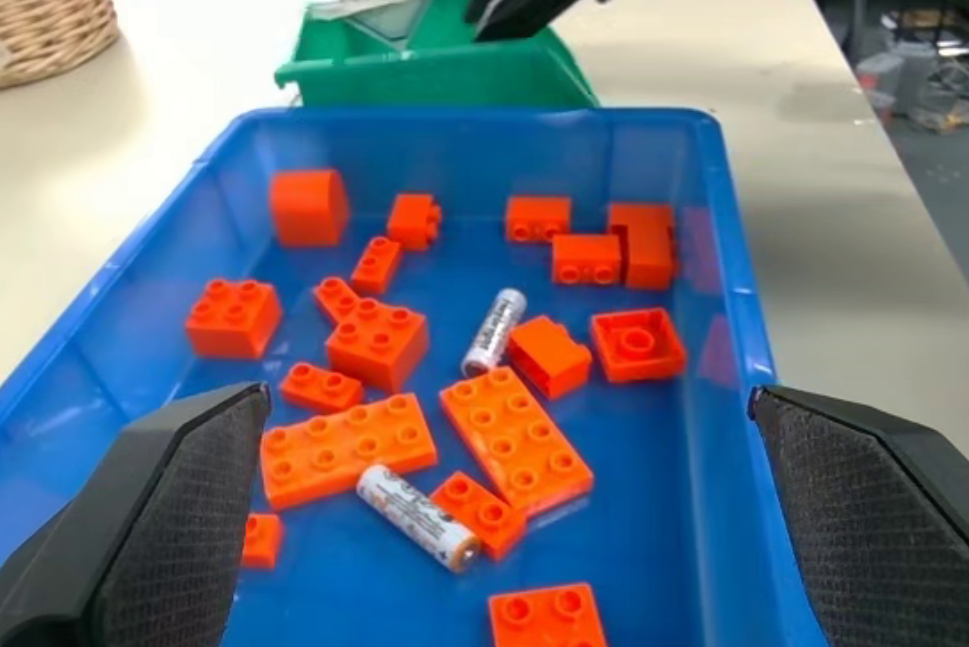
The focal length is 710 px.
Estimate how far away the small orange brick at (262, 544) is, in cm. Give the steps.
Actual size: about 1.7 cm
Endpoints: (260, 567), (266, 514)
Size in pixels = sqrt((266 - 260)^2 + (567 - 514)^2) = 53 px
Depth = focal length * actual size / size in pixels = 710 * 1.7 / 53 = 22.8 cm
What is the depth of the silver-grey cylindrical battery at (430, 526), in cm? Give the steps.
Actual size: about 4.7 cm
Endpoints: (363, 475), (473, 560)
Size in pixels = sqrt((473 - 363)^2 + (560 - 475)^2) = 139 px
Depth = focal length * actual size / size in pixels = 710 * 4.7 / 139 = 24.0 cm
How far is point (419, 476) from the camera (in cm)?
25.1
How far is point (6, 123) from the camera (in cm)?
52.0
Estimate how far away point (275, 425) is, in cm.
27.5
